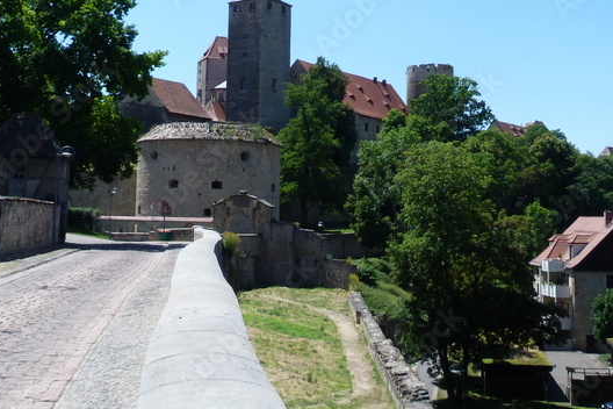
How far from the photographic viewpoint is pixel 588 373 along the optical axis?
1271 inches

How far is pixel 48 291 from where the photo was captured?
12801 mm

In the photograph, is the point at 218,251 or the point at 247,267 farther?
the point at 247,267

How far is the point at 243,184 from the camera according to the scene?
4072cm

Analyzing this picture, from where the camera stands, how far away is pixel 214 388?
14.5 ft

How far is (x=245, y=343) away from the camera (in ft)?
20.1

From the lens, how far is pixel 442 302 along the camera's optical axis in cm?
2932

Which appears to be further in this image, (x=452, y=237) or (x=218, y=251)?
(x=452, y=237)

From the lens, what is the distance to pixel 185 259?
13786 millimetres

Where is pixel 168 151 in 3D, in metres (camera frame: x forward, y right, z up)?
(41.35, -7.66, 2.95)

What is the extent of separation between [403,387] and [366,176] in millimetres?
40731

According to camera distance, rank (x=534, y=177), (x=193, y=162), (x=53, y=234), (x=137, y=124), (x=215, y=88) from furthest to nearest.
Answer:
1. (x=215, y=88)
2. (x=534, y=177)
3. (x=193, y=162)
4. (x=137, y=124)
5. (x=53, y=234)

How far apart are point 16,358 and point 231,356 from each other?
337 cm

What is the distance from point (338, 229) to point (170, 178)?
20523mm

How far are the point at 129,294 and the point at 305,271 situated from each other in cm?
2023

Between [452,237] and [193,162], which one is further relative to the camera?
[193,162]

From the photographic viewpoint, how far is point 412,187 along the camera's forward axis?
29.9 meters

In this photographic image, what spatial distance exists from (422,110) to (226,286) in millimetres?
61167

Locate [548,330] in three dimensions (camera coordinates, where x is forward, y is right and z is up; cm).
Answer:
(2931, 942, -489)

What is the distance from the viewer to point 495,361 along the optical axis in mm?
32695

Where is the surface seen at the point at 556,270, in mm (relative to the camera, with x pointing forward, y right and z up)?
(43893, 14631, -3814)

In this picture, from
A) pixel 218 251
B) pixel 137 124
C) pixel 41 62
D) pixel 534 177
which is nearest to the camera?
pixel 218 251

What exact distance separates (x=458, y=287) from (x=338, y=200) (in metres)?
24.8
